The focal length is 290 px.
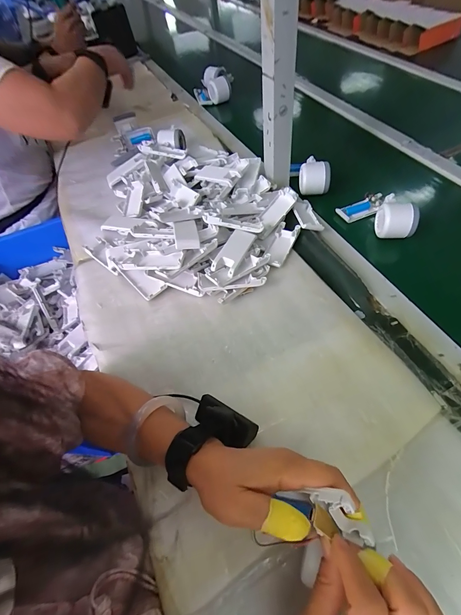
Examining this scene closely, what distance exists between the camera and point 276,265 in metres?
0.475

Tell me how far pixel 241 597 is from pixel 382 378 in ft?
0.896

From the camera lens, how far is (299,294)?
1.471ft

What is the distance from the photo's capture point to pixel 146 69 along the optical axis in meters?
1.110

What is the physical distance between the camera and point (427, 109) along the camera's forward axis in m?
0.953

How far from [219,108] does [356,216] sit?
632 millimetres

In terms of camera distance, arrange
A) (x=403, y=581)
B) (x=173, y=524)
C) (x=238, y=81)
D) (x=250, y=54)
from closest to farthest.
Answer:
(x=403, y=581) < (x=173, y=524) < (x=238, y=81) < (x=250, y=54)

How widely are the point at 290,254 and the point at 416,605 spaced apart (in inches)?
17.26

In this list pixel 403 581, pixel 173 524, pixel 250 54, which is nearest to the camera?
pixel 403 581

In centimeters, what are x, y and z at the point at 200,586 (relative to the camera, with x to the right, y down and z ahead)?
(-2.8, 26.3, 25.6)

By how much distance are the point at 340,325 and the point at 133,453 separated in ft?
1.018

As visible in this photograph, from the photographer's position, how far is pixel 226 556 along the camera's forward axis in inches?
10.52

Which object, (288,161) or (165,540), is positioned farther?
(288,161)

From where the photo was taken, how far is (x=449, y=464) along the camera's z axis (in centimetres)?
29.0

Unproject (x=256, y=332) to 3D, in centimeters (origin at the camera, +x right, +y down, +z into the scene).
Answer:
(3.9, 3.9, 41.4)

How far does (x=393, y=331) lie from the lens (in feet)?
1.307

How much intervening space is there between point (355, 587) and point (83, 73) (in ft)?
2.963

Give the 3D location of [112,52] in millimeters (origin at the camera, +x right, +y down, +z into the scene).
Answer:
(-270, -586, 728)

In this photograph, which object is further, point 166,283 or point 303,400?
point 166,283

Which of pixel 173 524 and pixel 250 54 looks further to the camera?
pixel 250 54

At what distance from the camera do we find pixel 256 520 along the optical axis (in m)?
0.187

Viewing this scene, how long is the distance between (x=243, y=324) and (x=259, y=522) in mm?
268

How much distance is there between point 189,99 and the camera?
946 mm
